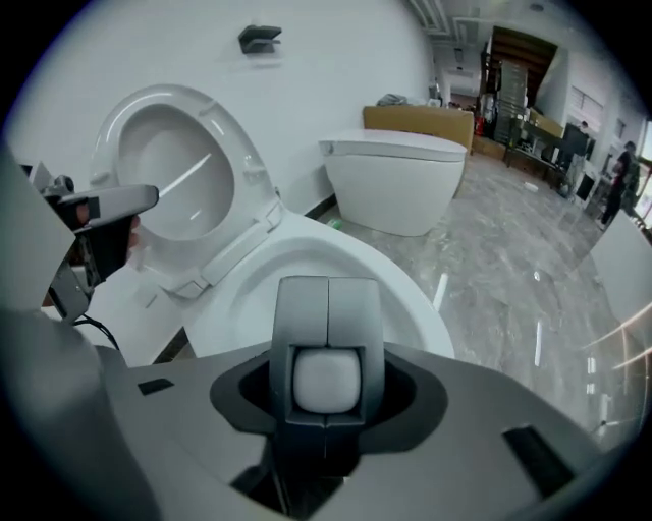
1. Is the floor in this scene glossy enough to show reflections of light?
Yes, it shows bright reflections.
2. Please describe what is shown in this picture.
The picture shows a wide-angle view, from behind a grey gripper, of a white toilet with its lid raised beside a white wall, with another white fixture, a glossy grey floor and a cluttered open area in the background.
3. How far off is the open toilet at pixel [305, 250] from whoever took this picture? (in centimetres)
Maybe 35.1 centimeters.
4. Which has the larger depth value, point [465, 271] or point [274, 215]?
My answer is point [465, 271].
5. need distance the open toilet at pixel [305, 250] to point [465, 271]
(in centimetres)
The distance is about 74.6 centimeters.
